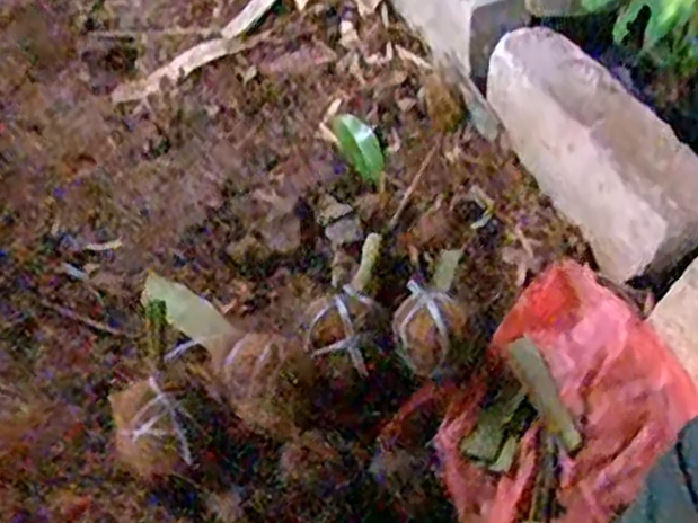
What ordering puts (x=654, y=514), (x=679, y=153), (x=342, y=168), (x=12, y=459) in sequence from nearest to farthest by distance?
(x=654, y=514), (x=12, y=459), (x=679, y=153), (x=342, y=168)

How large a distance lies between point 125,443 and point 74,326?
218 mm

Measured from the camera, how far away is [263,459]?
28.72 inches

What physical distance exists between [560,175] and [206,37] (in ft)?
1.772

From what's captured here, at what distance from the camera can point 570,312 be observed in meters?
0.861

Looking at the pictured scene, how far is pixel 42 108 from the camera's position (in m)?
1.127

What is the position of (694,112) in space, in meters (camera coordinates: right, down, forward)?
(0.345, -0.147, 0.893)

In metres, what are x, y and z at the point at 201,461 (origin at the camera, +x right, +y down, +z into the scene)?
(-0.125, 0.170, 0.720)

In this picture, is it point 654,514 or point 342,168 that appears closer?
point 654,514

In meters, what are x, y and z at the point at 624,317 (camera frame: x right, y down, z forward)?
(0.267, 0.055, 0.844)

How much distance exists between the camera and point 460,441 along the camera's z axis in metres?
0.766

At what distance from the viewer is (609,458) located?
772 millimetres

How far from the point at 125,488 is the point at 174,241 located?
1.060ft

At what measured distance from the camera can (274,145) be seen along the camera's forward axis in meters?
1.052

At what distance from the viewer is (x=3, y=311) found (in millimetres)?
913

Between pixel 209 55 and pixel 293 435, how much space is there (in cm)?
61.4

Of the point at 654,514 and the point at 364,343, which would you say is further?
the point at 364,343

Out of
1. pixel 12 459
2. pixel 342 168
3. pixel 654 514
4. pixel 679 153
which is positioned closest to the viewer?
pixel 654 514

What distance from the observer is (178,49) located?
3.915ft

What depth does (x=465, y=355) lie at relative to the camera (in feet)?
2.619

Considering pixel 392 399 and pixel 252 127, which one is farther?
pixel 252 127

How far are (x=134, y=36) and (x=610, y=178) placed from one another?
707 mm

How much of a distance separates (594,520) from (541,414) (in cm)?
10.7
